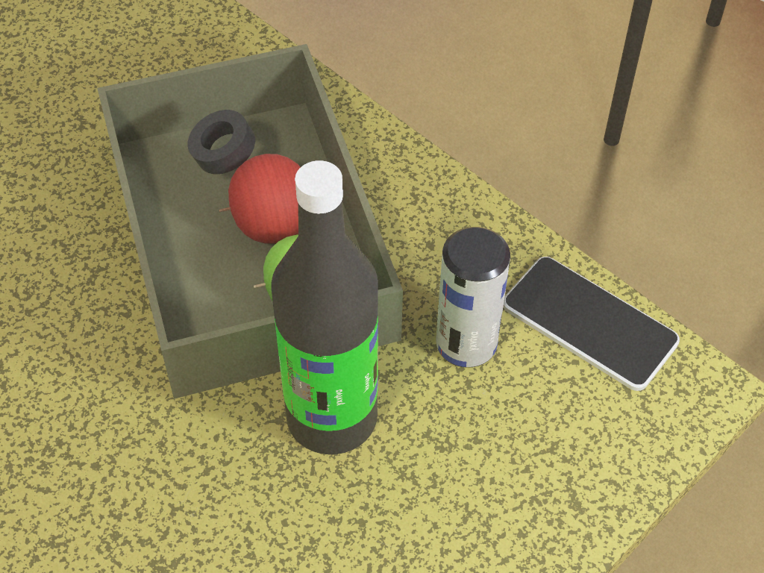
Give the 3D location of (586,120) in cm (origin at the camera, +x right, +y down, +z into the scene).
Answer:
(36.7, -29.8, 225.4)

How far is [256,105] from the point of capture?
1.227m

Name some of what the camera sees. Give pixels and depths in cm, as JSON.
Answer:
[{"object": "bottle", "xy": [326, 321], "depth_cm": 86.7}]

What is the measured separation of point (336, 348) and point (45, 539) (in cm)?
28.8

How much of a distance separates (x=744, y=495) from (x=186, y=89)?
3.534ft

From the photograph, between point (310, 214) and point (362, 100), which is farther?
point (362, 100)

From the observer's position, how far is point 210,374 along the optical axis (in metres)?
1.038

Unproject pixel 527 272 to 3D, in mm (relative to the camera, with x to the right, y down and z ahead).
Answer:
(130, -12, 1119)

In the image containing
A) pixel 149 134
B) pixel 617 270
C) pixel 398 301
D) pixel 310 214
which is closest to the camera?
pixel 310 214

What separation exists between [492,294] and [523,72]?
1.410 metres

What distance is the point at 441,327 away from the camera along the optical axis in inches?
41.04

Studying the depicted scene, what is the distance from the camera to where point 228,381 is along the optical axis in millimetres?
1055

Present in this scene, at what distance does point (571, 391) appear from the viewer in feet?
3.469

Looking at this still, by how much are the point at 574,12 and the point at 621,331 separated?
1460 millimetres

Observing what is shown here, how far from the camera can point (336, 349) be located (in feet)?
2.934

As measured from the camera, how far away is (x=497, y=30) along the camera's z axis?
2.388m

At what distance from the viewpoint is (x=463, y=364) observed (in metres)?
1.062

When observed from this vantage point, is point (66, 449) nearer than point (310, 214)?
No
